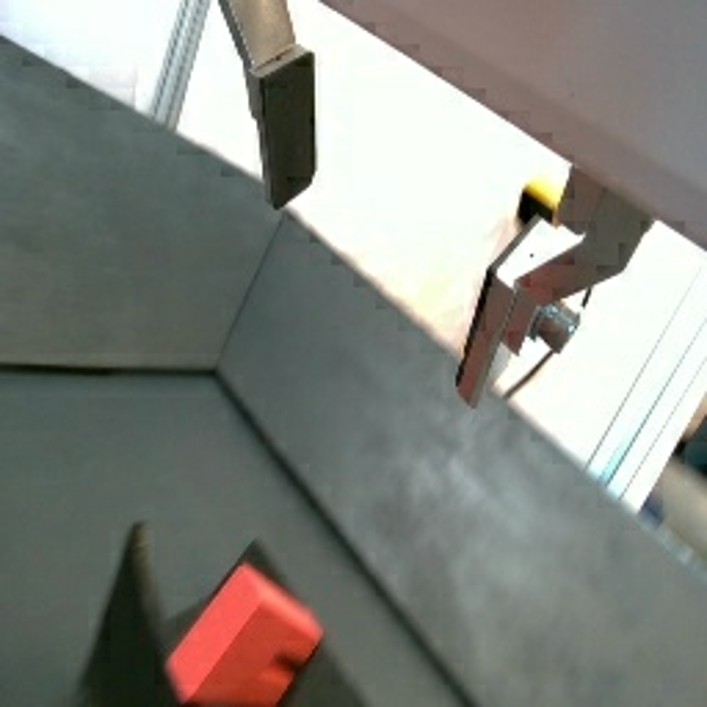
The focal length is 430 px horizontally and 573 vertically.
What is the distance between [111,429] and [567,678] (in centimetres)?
39.3

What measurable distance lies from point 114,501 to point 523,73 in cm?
32.1

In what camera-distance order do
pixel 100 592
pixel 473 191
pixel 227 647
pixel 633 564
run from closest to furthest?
pixel 227 647 < pixel 100 592 < pixel 633 564 < pixel 473 191

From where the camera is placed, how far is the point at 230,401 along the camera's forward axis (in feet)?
1.576

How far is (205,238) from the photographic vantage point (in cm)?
49.9

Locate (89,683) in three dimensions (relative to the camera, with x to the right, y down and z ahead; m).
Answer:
(-0.126, 0.121, 0.211)

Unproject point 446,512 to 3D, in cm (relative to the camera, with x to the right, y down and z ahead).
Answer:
(9.4, 10.9, 40.2)

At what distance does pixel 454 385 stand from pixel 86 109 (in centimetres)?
41.6

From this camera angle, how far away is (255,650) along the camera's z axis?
0.190 m

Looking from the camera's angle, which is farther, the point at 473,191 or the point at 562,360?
the point at 473,191

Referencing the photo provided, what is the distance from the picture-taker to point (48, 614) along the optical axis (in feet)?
0.746

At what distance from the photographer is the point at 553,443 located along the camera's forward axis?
433 mm

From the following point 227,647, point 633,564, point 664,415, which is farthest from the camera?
point 664,415

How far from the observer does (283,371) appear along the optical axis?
0.489 meters

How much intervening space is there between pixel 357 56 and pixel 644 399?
1.747 feet

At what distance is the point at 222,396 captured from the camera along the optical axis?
0.482 metres

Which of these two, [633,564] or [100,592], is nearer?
[100,592]

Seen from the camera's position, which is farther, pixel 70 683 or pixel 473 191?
pixel 473 191

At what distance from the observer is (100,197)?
0.403 meters

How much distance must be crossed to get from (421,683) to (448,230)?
406 mm

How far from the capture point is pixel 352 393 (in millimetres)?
469

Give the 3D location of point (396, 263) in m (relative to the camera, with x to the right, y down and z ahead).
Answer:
(0.072, -0.098, 0.609)

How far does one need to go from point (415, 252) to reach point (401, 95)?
179 millimetres
